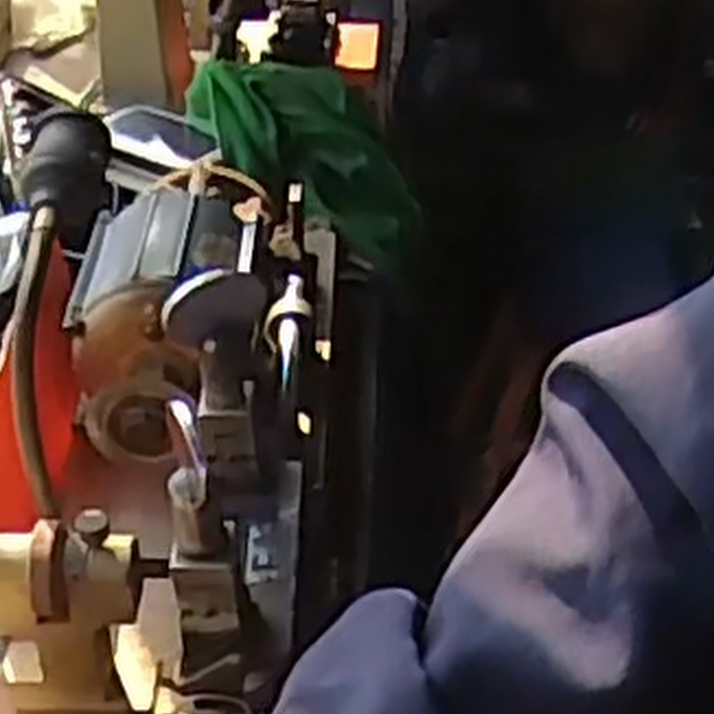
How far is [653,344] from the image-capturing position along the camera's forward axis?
1.183ft

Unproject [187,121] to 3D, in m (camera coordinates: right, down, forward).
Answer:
(-0.123, -0.171, 0.927)

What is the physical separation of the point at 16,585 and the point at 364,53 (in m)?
0.603

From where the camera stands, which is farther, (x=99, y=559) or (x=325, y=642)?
(x=99, y=559)

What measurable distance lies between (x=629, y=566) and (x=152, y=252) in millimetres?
349

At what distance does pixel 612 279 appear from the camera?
169.0cm

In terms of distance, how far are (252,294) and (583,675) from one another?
25.3 centimetres

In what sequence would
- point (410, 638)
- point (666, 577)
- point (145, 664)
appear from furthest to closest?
point (145, 664)
point (410, 638)
point (666, 577)

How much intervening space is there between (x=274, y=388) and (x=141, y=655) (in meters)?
0.190

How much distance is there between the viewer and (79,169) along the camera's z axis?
58.9 centimetres

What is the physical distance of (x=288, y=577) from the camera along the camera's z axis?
0.563m

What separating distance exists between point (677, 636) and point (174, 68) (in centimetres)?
83.0

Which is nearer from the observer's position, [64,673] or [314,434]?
[64,673]

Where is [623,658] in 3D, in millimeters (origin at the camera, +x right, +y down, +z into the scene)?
(80, 90, 379)

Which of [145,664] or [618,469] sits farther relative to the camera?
[145,664]

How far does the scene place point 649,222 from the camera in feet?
5.634

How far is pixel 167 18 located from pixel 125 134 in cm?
16.4

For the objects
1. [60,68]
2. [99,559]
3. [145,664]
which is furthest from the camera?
[60,68]

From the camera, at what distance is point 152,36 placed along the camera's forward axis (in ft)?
3.431

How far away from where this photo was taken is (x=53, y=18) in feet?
3.889

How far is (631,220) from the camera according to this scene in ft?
5.625

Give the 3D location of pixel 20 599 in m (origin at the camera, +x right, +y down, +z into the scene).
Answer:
(-0.140, 0.101, 0.526)

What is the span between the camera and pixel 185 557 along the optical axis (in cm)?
49.8
